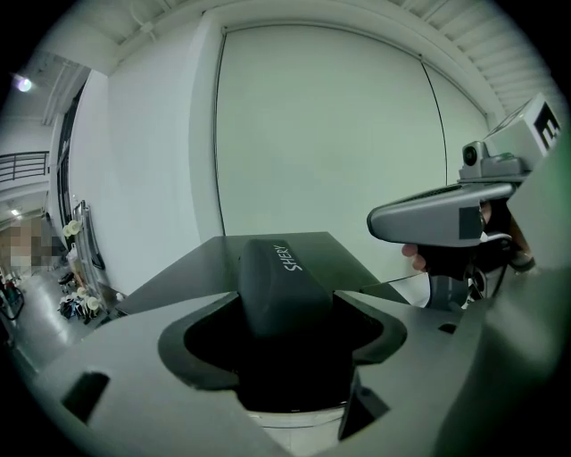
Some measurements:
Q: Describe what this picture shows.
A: A fisheye view from a gripper shows a dark case-like object with lettering on it in front of a dark table, with a second hand-held gripper on the right and a pale wall behind.
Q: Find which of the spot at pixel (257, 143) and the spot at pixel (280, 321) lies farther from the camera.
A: the spot at pixel (257, 143)
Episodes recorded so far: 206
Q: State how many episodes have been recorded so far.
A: 206 episodes
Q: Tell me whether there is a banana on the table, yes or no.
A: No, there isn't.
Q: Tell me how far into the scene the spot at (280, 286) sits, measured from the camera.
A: 3.9 inches
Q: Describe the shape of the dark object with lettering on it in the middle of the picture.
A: It is an elongated, rounded block with smooth edges.
